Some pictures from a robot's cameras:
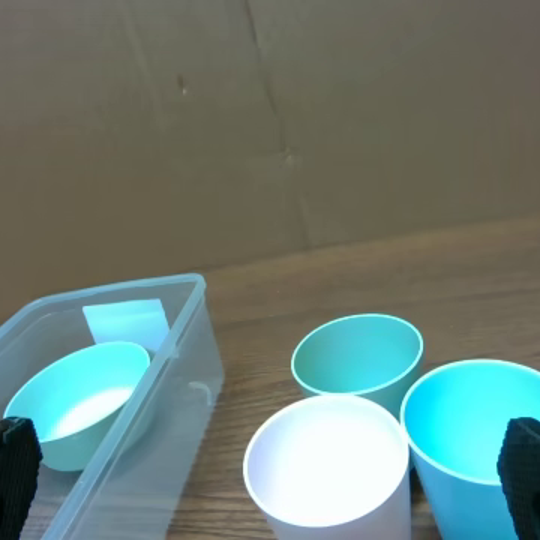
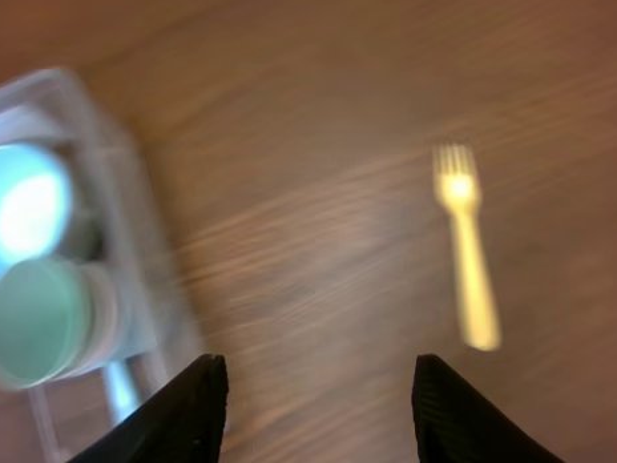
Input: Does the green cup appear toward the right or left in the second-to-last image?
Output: Right.
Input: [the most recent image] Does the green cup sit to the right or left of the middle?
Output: Left.
